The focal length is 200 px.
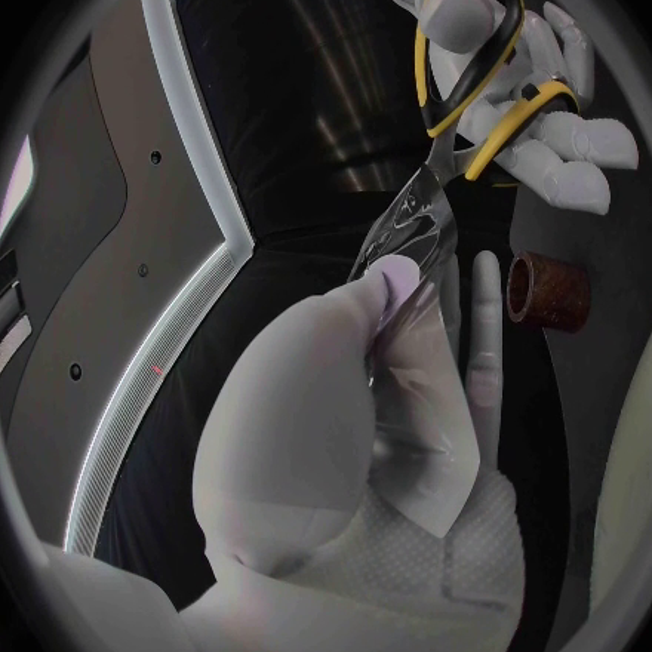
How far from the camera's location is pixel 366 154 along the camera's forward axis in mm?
772

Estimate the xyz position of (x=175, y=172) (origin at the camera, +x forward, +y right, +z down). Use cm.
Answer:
(79.5, -81.8, -65.5)

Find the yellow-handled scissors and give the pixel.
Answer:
(431, 188)

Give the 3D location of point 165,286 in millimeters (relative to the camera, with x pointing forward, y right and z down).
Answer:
(949, -930, -182)

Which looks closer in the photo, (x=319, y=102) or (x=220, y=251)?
(x=319, y=102)

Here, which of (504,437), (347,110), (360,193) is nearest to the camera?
(504,437)

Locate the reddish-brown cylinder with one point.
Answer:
[550, 289]

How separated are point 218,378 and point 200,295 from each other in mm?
564

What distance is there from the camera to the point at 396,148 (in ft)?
2.32

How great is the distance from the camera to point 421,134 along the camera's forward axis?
2.033 ft

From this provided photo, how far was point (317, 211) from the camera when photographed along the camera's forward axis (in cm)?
105.6

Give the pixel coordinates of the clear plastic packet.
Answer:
[424,420]

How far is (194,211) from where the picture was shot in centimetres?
96.0

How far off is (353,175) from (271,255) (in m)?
0.68

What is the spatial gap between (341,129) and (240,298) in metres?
0.89

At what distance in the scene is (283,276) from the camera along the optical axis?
3.625ft

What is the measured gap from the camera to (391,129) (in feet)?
2.16

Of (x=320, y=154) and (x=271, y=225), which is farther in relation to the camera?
(x=271, y=225)

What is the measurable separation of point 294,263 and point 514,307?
1071mm

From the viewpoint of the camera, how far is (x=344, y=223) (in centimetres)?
106.1
